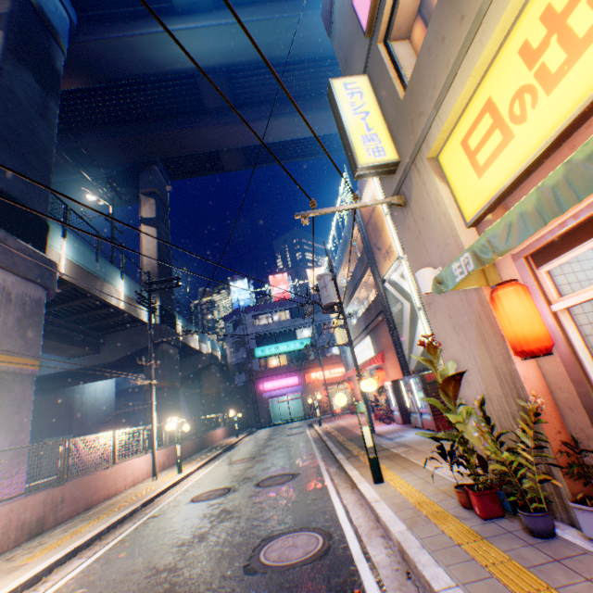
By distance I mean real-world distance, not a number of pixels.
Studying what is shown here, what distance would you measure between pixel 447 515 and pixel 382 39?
8.55 meters

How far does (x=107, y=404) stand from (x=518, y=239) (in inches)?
1398

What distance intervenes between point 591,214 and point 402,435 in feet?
33.9

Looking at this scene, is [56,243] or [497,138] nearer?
[497,138]

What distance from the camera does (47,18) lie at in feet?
48.6

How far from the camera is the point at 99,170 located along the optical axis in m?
26.4

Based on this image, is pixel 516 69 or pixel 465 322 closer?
pixel 516 69

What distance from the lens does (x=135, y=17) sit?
1833 centimetres

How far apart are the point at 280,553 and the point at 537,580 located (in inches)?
137

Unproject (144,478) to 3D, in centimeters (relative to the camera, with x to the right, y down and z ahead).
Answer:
(-670, 801, 1304)

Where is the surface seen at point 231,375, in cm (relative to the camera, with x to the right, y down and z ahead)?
(-907, 1100, 4116)

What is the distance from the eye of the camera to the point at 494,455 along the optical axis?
400 cm

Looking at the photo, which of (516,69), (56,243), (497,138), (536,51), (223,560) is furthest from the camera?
(56,243)

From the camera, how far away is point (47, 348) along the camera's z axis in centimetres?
1809

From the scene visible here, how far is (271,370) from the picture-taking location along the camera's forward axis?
128 ft

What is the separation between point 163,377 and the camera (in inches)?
829

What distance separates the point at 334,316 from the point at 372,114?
22.8 meters

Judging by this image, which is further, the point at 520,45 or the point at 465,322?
the point at 465,322

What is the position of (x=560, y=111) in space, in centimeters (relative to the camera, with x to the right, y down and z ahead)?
(257, -180, 289)

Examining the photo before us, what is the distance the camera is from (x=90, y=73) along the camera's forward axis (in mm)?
19281

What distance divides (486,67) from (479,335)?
140 inches

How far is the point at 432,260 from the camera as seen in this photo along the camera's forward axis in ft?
17.8

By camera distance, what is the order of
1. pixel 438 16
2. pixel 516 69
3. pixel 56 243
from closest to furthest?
1. pixel 516 69
2. pixel 438 16
3. pixel 56 243
